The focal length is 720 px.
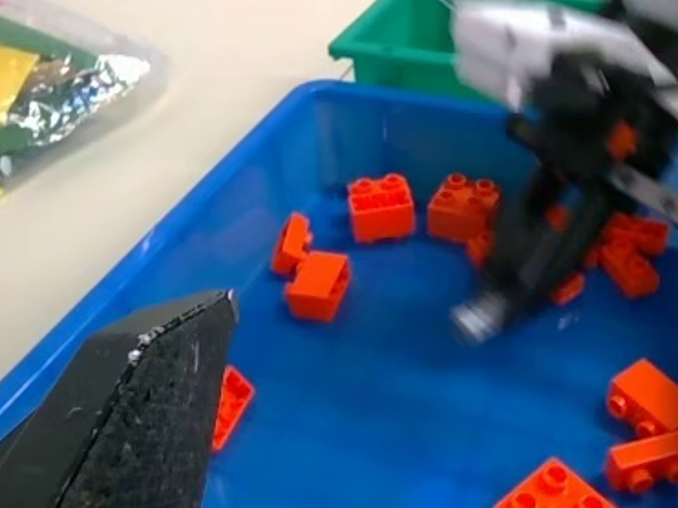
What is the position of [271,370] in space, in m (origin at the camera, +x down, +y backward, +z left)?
(0.049, -0.311, 0.028)

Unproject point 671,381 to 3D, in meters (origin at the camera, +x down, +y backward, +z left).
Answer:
(0.052, -0.283, -0.135)

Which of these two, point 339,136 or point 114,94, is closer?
point 339,136

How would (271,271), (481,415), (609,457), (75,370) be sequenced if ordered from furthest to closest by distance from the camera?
(271,271) → (481,415) → (609,457) → (75,370)

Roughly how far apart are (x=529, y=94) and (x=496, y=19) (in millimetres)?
28

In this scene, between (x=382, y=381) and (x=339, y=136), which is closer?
(x=382, y=381)

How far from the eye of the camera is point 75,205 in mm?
450

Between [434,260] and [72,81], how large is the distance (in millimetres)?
281

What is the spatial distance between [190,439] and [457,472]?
7.72 inches

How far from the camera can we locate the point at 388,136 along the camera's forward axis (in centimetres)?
38.9

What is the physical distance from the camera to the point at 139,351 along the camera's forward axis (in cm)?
7.5

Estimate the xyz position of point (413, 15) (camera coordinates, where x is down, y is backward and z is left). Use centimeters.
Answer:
(-16.2, -49.1, -5.1)

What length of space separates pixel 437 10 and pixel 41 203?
0.28 m

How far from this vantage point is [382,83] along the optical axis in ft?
1.31

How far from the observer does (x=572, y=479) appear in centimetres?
23.6

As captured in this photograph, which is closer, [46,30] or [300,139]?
[300,139]

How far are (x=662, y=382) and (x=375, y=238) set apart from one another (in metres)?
0.16

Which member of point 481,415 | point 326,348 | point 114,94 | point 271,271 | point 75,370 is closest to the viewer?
point 75,370

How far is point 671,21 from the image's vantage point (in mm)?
263

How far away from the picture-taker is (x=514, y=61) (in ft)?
0.80

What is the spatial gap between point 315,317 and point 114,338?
0.25 m

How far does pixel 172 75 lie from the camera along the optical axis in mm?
581

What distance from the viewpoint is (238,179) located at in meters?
0.34
